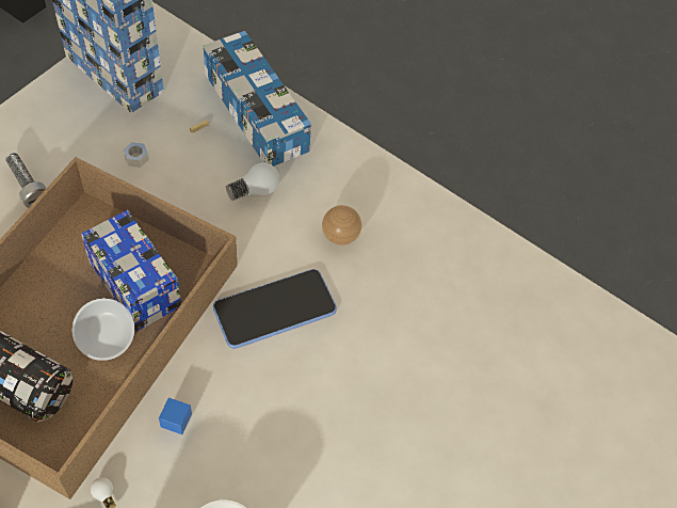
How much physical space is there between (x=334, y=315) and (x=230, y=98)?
38.7 cm

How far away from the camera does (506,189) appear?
224.2 cm

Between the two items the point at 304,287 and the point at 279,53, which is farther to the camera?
the point at 279,53

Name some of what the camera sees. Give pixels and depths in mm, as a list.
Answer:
- bulb [103,492]: 1083 mm
- jar [9,370]: 1101 mm
- ball [341,224]: 1277 mm

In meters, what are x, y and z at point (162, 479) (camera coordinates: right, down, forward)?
(-0.214, 0.274, 1.119)

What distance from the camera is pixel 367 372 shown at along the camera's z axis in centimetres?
121.6

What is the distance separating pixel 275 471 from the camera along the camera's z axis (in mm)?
1135

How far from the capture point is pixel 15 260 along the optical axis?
1246mm

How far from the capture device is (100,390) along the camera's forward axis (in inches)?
46.17

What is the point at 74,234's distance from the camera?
4.251 feet

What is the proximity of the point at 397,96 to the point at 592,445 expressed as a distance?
137.4 cm

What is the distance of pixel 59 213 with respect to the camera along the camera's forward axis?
4.257 feet

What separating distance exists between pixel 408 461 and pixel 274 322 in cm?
25.5

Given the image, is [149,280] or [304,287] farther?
[304,287]

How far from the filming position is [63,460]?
3.675 ft

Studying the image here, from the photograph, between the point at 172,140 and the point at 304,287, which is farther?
the point at 172,140

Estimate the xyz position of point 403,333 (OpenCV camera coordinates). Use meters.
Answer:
(0.088, 0.108, 1.251)

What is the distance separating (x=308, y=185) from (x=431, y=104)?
42.39 inches
